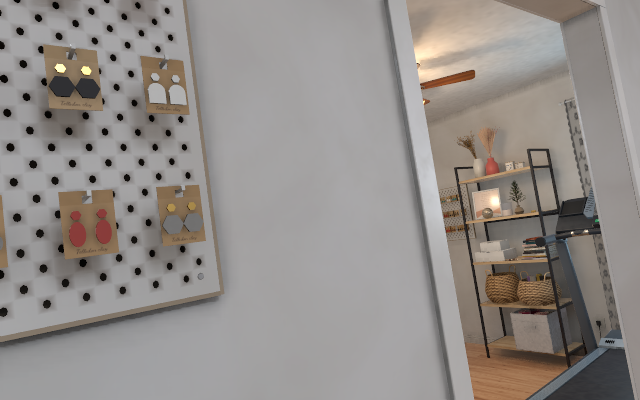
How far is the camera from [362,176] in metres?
0.840

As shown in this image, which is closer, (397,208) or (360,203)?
(360,203)

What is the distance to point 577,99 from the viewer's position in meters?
1.738

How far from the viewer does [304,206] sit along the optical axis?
75.1cm

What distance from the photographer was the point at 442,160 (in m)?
4.899

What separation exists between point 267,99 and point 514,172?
3642 mm

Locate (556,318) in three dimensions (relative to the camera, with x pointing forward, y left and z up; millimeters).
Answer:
(3766, -1994, -999)

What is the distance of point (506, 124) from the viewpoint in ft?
14.031

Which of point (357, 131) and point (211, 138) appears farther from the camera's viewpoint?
point (357, 131)

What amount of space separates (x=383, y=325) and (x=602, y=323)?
3.749 metres

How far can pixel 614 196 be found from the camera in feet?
5.445

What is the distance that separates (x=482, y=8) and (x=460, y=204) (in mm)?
2240

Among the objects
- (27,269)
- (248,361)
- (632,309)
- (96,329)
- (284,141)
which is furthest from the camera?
(632,309)

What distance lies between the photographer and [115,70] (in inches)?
22.98

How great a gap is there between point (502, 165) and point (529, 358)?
179.1 cm

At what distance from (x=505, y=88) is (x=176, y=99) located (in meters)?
4.096

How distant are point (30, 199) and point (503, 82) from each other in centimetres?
401.3

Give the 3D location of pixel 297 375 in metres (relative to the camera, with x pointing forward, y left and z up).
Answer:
(0.695, 0.035, -0.273)

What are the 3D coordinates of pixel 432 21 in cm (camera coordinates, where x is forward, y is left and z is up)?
(247.4, -62.3, 98.9)

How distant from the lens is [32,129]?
0.532 meters

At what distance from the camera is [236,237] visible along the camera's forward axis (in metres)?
0.670

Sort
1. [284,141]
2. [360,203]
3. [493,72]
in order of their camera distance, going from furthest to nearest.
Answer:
[493,72] → [360,203] → [284,141]

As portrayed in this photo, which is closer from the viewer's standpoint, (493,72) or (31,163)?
(31,163)
